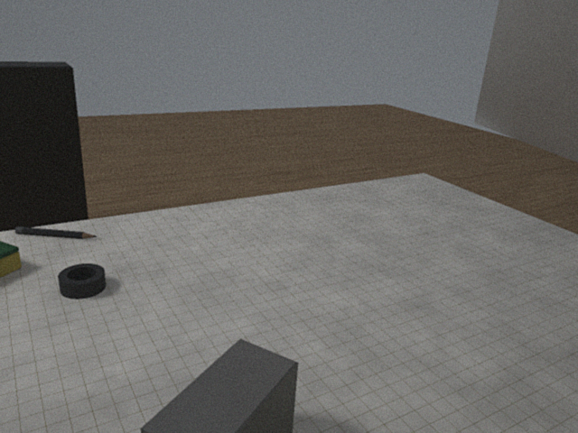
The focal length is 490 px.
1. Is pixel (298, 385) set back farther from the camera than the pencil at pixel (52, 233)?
Nope
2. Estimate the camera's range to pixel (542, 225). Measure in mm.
Around 849 mm
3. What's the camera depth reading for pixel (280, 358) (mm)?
Around 364 mm
